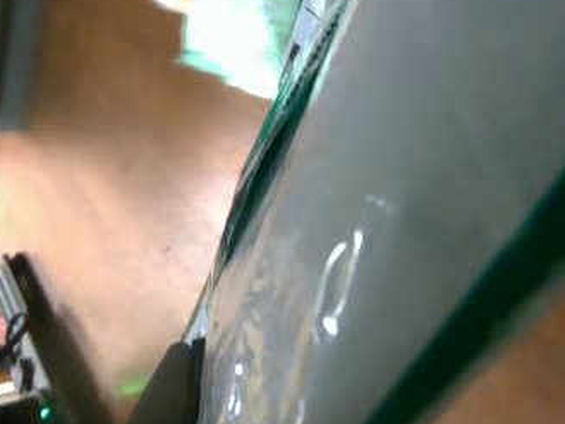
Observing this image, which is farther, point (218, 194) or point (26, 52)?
point (26, 52)

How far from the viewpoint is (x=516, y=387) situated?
0.636 feet

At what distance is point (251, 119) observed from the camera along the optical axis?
28.1 cm

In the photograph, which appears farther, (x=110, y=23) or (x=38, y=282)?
(x=38, y=282)

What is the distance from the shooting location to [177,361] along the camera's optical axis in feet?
0.276

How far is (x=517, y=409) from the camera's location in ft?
0.637

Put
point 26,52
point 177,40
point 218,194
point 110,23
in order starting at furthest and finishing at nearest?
point 26,52 → point 110,23 → point 177,40 → point 218,194

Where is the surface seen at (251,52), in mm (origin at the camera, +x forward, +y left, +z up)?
(235, 14, 69)

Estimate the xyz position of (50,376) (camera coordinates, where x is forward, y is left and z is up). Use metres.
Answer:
(0.456, 0.195, -0.138)

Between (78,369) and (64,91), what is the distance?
23.8cm

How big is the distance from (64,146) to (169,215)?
0.181m

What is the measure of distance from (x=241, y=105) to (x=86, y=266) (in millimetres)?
231

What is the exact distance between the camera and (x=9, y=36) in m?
0.489

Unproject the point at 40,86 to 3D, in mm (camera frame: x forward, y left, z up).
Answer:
(502, 232, 119)

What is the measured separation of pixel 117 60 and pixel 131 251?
13.7 cm

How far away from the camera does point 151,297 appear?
0.366 metres

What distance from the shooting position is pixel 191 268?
329mm

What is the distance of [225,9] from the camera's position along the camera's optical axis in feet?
0.764

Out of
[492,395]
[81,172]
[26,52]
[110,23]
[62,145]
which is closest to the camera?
[492,395]

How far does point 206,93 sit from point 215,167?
42mm

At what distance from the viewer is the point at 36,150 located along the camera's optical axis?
1.702 ft

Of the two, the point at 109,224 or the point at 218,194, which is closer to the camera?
the point at 218,194

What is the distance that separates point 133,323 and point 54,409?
0.382 ft
